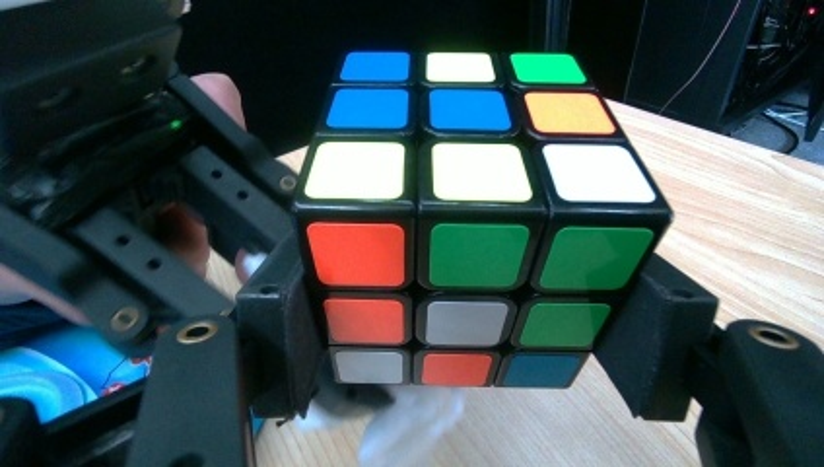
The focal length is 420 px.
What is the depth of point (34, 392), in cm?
16.1
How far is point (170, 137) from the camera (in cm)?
11.9
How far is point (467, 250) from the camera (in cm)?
6.1
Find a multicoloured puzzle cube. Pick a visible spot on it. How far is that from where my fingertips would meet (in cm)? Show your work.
Where the fingertips would meet: pixel (444, 257), depth: about 11.2 cm
Multicoloured puzzle cube: pixel (484, 215), depth: about 5.7 cm
Forward = object depth - fingertip depth = 5.7 - 11.2 = -5.5 cm
Right of the fingertips: about 0.1 cm
Down from the fingertips: about -0.9 cm
Straight-line distance = sqrt(forward^2 + right^2 + down^2) = sqrt((-5.5)^2 + 0.1^2 + (-0.9)^2) = 5.6 cm
